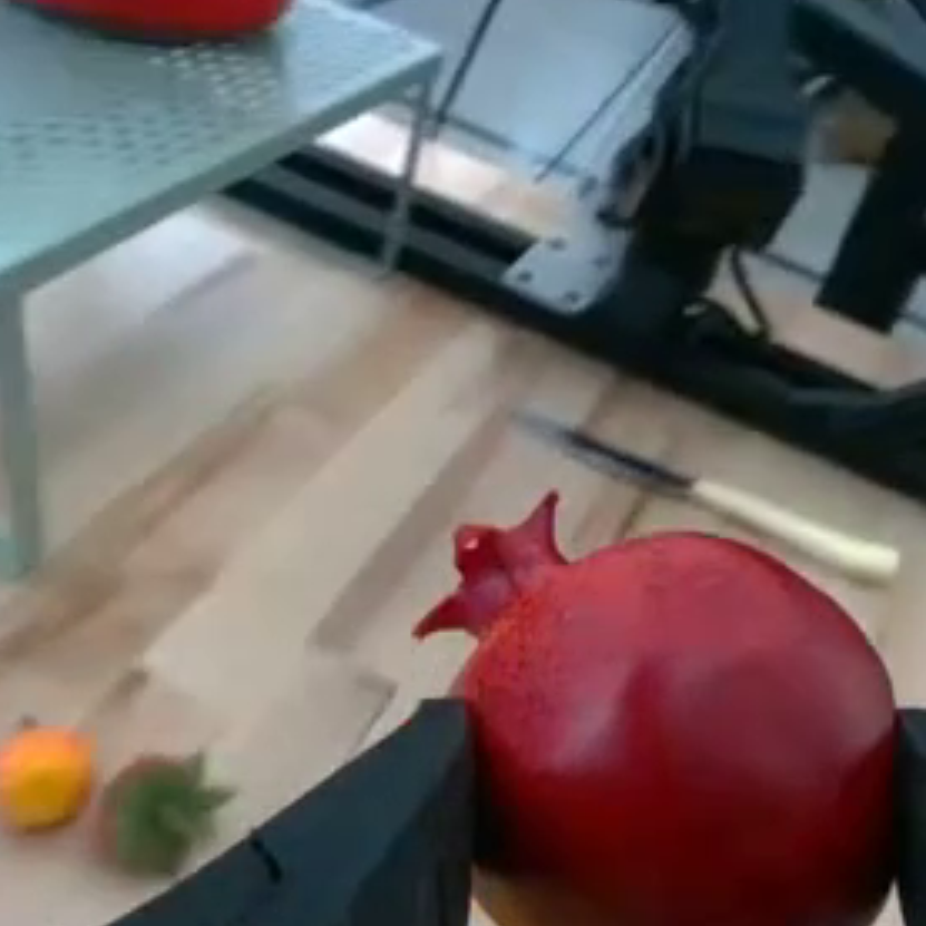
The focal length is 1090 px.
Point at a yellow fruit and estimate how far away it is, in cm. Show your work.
Location: (41, 783)
Edge pixels: (35, 828), (48, 729)
Span in pixels = sqrt((48 - 35)**2 + (828 - 729)**2) = 100 px
True span ~ 3.1 cm
Distance = focal length * true span / span in pixels = 1090 * 3.1 / 100 = 33.8 cm
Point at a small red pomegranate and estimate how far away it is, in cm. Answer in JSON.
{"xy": [673, 683], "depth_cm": 9.6}
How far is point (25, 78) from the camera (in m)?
0.404
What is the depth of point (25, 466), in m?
0.372
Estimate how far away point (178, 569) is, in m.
0.431
